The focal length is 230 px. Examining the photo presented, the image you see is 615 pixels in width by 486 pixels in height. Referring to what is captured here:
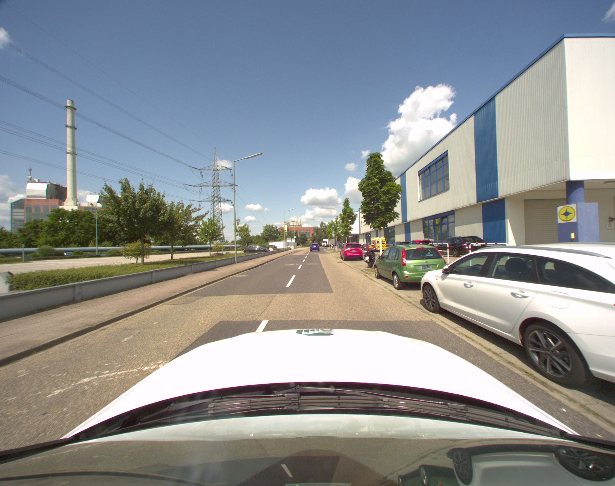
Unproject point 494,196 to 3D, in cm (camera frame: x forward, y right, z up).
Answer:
(1490, 1183, 288)

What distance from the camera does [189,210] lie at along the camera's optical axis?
16470mm

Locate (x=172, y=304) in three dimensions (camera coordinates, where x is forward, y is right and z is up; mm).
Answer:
(6431, -3906, -1737)

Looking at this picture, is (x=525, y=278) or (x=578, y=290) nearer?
(x=578, y=290)

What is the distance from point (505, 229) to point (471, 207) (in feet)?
11.8

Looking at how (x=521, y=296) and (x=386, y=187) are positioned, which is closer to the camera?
(x=521, y=296)

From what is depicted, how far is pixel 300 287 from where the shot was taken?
26.9 ft

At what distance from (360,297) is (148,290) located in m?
7.23

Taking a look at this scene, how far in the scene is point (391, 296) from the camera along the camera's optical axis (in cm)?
682

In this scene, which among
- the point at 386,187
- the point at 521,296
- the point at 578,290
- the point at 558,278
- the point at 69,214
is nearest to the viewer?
the point at 578,290

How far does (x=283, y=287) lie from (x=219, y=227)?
1707 cm

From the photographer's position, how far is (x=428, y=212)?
23.8 m

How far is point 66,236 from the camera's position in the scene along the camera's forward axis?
70074 millimetres

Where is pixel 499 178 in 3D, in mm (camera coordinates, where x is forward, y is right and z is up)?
(14453, 11803, 3912)

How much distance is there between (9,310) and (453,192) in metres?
24.1

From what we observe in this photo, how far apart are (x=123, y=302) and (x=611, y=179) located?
19.7 meters

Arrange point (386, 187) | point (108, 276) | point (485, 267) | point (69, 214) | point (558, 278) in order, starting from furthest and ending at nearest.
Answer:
point (69, 214) → point (386, 187) → point (108, 276) → point (485, 267) → point (558, 278)

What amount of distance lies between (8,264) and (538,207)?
2033 inches

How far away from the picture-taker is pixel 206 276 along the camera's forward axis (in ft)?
38.6

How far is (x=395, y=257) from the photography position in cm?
801

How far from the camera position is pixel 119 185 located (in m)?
10.8

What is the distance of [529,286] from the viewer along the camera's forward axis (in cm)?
284
